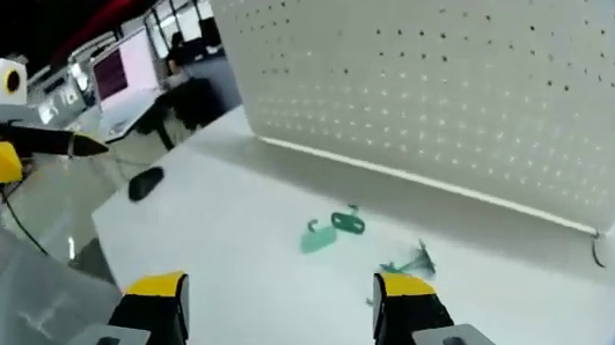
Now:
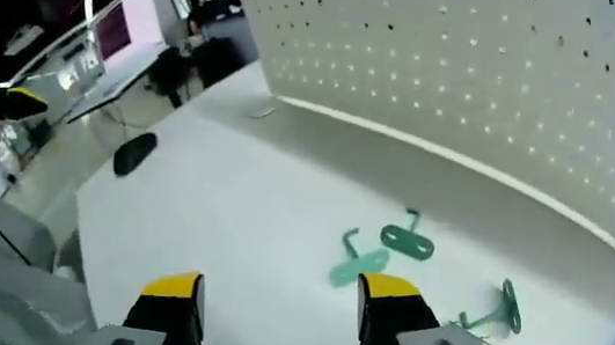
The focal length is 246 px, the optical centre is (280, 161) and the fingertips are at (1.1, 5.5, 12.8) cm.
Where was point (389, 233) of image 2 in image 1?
[336, 218]
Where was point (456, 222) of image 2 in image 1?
[390, 211]
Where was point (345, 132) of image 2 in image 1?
[315, 162]
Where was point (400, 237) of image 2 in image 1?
[343, 220]
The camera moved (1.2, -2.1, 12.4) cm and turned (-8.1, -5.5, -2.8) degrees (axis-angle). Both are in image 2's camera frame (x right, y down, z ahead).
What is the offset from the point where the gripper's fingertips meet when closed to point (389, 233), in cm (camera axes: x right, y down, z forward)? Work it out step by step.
In image 1: (336, 218)
Lens distortion: too large to triangulate
Estimated depth ≈ 16.8 cm
Right of the camera ≈ 8.3 cm
Down from the camera ≈ 5.4 cm
From the fingertips = (right, down, depth) - fingertips = (8.3, 5.4, 16.8) - (1.1, 5.5, 12.8) = (7.2, -0.1, 4.0) cm
If I closed now, would that point be between the fingertips? no
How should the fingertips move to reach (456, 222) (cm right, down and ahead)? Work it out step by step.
In image 1: (390, 211)
Lens distortion: too large to triangulate
Estimated depth ≈ 16.2 cm
Right of the camera ≈ 14.8 cm
Down from the camera ≈ 5.1 cm
From the fingertips = (right, down, depth) - fingertips = (14.8, 5.1, 16.2) - (1.1, 5.5, 12.8) = (13.7, -0.4, 3.4) cm
If I closed now, would that point be between the fingertips? no
